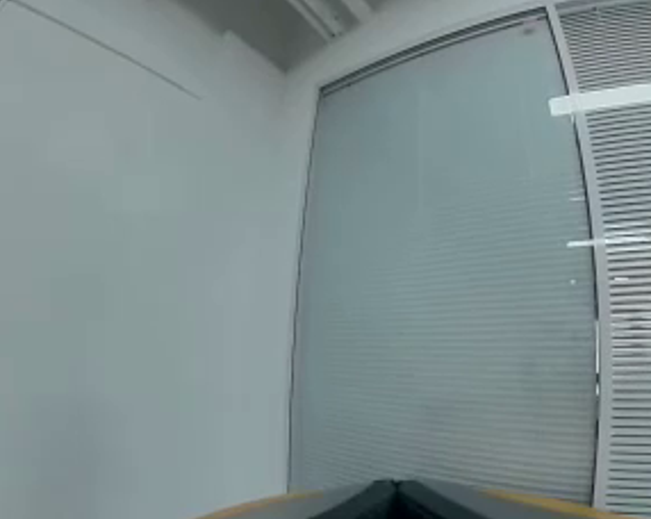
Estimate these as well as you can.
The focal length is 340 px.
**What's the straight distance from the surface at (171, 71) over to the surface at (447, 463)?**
1.876 metres.

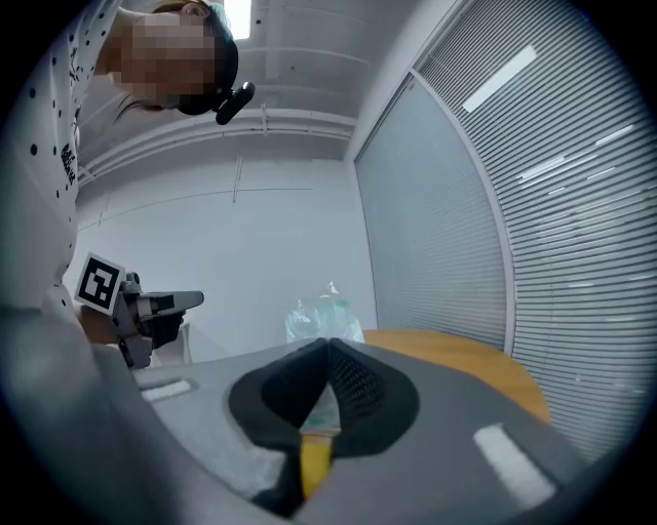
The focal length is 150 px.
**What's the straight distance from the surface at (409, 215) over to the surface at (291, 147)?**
1.851 metres.

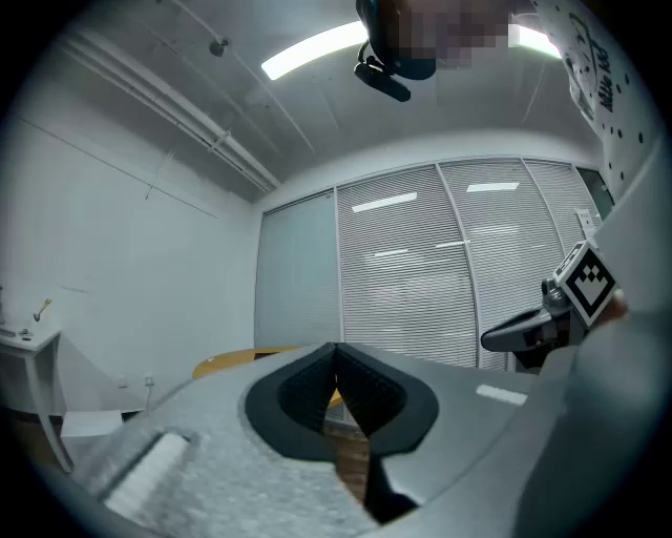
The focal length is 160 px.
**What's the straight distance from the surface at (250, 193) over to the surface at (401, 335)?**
2.833 metres.

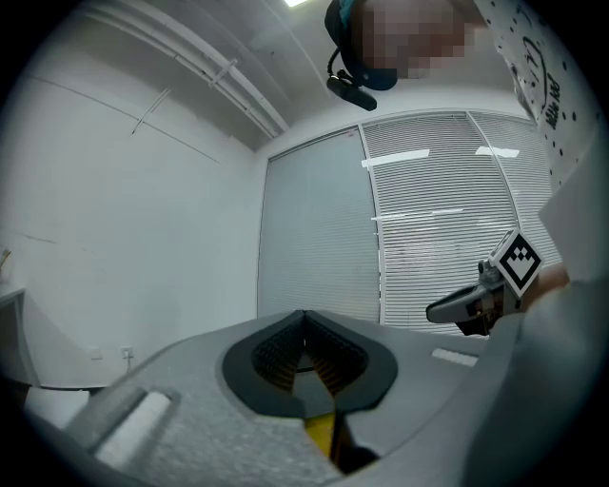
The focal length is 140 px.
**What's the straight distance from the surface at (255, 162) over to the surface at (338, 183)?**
1.289 metres.

